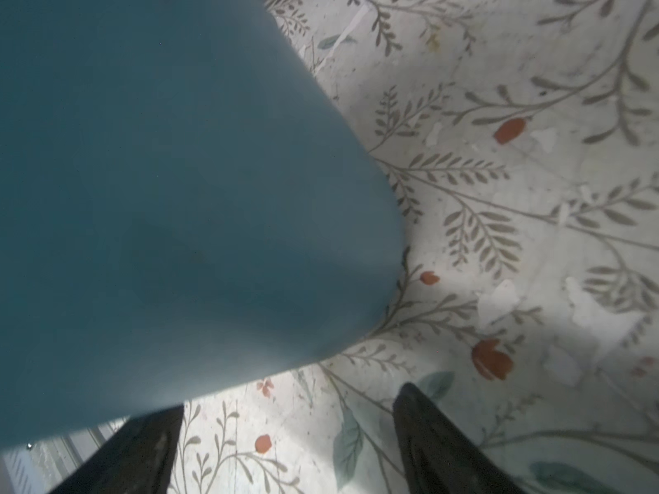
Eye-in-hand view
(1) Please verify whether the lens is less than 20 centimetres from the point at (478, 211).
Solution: yes
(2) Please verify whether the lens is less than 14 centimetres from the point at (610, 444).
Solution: yes
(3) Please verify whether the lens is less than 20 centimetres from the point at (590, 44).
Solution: yes
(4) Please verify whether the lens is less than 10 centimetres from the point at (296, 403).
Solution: no
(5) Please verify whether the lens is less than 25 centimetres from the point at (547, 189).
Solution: yes
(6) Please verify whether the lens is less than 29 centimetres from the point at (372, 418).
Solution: yes
